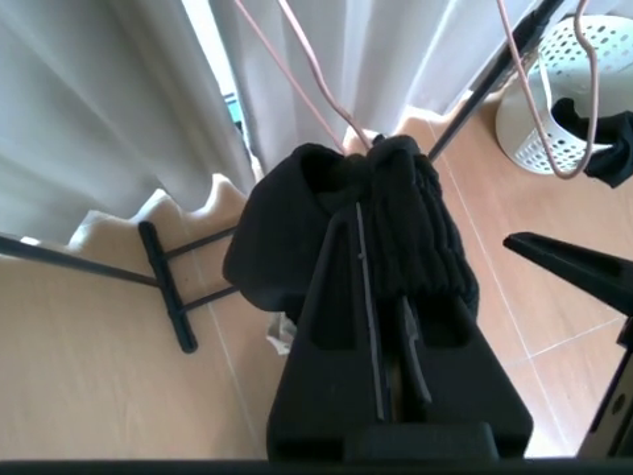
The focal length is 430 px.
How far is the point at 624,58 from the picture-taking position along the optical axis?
1184 mm

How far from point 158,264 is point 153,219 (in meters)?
0.143

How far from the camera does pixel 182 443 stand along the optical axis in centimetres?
119.3

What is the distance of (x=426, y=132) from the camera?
1388 mm

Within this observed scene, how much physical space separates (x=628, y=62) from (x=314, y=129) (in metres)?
0.927

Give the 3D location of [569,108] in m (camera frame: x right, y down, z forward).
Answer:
(0.842, -0.430, 1.391)

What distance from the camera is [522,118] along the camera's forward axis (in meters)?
1.186

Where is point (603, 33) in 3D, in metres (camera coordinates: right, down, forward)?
(0.802, -0.571, 1.156)

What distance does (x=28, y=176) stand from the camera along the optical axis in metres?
0.919

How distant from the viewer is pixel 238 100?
79.6cm

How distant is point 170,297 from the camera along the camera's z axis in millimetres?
1244

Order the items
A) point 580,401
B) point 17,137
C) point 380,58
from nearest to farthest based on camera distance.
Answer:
point 17,137 → point 380,58 → point 580,401

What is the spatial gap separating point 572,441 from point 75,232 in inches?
61.40

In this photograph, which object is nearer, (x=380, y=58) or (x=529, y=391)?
(x=380, y=58)

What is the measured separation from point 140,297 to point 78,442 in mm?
412

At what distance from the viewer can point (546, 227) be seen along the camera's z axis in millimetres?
1327

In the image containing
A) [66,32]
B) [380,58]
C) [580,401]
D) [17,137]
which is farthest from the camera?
[580,401]

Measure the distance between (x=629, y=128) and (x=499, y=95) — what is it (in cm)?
45.8

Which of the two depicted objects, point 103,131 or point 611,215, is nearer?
point 103,131

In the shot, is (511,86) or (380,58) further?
(511,86)

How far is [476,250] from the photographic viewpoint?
1.308 metres

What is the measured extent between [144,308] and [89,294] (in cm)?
16.6

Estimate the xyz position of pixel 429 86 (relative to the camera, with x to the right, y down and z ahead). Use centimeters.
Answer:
(32.6, -43.8, 123.3)
